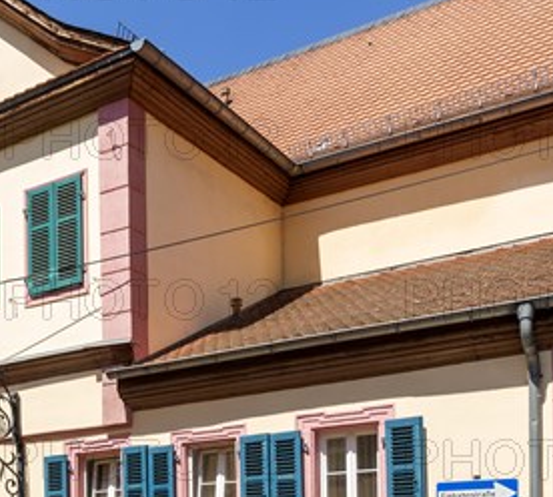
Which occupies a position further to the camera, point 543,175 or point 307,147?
point 307,147

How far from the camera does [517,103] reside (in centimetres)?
1300

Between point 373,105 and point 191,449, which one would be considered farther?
point 373,105

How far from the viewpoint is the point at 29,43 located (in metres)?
13.8

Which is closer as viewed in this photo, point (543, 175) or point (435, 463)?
point (435, 463)

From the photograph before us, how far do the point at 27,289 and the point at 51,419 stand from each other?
1720 millimetres

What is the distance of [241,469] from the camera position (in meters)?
10.8

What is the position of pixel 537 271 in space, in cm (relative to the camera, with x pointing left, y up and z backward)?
(-271, -25, -1097)

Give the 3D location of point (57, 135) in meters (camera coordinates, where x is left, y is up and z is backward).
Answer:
(2.79, 1.44, -13.05)

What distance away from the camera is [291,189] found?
49.2ft

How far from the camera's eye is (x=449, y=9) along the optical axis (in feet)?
57.6

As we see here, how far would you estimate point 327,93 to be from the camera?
1686 centimetres

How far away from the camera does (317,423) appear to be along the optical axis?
1050cm

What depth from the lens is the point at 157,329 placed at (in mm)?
12303

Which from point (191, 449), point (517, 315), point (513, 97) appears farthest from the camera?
point (513, 97)

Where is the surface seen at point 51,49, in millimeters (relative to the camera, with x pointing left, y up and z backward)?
(2932, 2583, -13428)

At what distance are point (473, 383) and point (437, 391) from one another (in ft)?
1.19

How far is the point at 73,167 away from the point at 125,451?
3.63m

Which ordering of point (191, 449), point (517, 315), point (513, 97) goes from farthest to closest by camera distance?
point (513, 97) → point (191, 449) → point (517, 315)

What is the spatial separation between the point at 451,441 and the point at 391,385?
82cm

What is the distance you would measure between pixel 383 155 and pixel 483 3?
4.39 metres

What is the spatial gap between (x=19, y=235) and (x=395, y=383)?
5.61 m

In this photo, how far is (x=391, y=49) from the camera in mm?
17224
